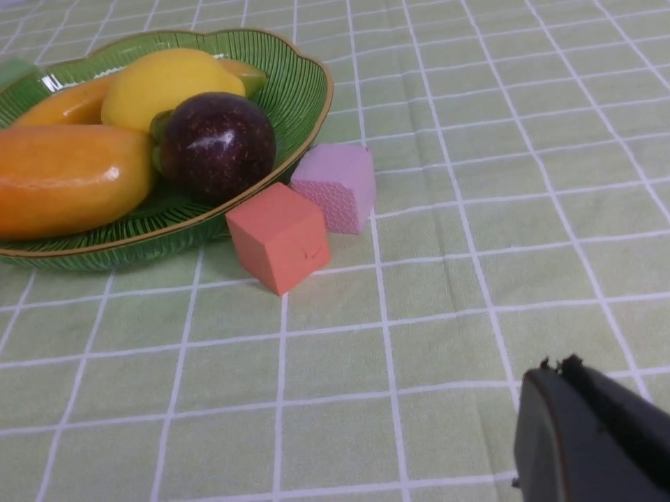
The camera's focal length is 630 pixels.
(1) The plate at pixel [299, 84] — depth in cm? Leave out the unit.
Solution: 42.3
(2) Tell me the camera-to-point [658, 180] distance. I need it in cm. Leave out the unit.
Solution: 33.5
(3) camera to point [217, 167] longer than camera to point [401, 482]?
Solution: Yes.
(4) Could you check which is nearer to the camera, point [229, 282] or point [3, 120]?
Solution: point [229, 282]
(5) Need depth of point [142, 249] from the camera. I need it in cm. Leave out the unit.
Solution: 31.1
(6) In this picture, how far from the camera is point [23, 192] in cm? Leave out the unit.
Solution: 32.5
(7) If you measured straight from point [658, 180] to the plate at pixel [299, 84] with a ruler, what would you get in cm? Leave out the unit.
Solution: 22.3
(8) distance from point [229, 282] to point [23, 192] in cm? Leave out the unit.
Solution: 11.7
